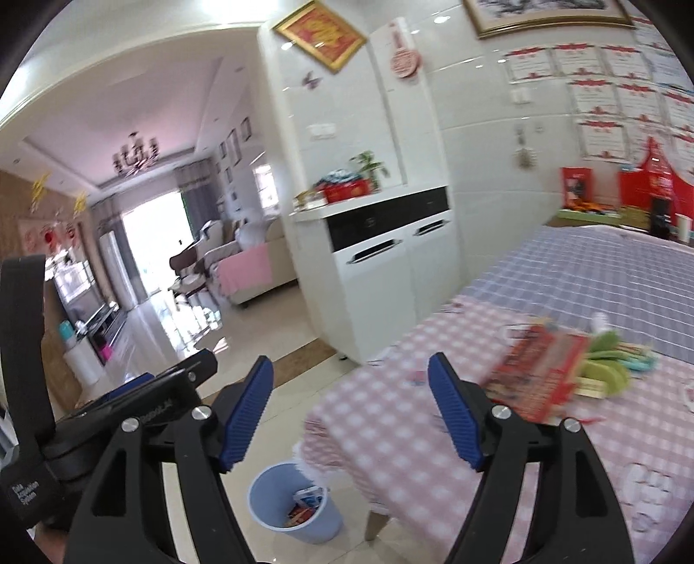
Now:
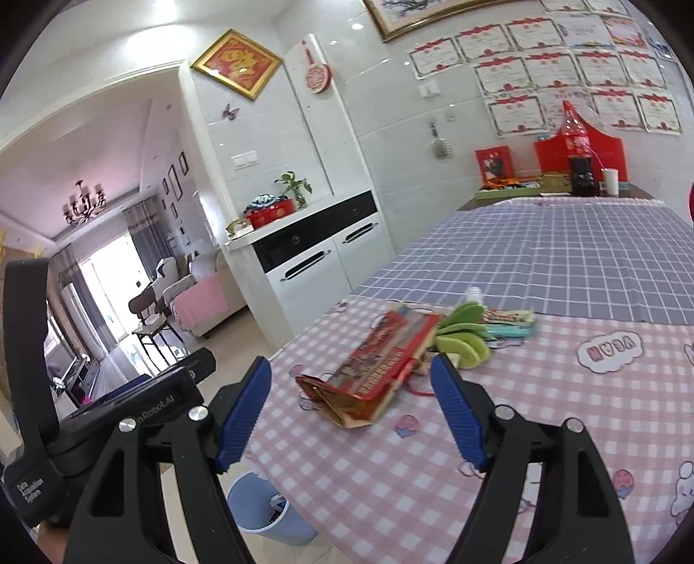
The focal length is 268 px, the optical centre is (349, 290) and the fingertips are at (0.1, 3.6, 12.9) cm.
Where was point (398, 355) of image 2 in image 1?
[556, 378]
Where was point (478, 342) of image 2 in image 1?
[622, 373]
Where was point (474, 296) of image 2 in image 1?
[603, 323]
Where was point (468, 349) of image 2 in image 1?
[614, 378]
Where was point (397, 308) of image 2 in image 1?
[540, 323]
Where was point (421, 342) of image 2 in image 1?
[573, 366]
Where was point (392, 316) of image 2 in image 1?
[539, 330]
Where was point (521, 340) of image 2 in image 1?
[641, 374]
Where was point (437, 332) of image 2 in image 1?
[586, 357]
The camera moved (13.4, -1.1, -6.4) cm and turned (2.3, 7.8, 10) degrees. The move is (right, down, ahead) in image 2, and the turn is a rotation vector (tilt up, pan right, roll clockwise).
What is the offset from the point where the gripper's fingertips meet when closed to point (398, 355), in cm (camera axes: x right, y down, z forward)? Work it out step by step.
Match in image 1: (556, 378)
Lens distortion: too large to triangulate
Depth ≈ 28.3 cm
Right of the camera ≈ 5.3 cm
Down from the camera ≈ 7.1 cm
Offset = (right, down, depth) - fingertips = (5.3, 7.1, 28.3) - (0.1, 3.6, 12.9) = (5.2, 3.5, 15.4) cm
If I closed now, would that point be between the fingertips? no
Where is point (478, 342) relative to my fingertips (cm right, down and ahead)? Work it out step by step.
Match in image 1: (622, 373)
Lens distortion: too large to triangulate
Depth ≈ 24.8 cm
Right of the camera ≈ 13.2 cm
Down from the camera ≈ 5.4 cm
Offset = (right, down, depth) - fingertips = (13.2, 5.4, 24.8) - (0.1, 3.6, 12.9) = (13.1, 1.8, 11.9) cm
If I closed now, would that point be between the fingertips? no
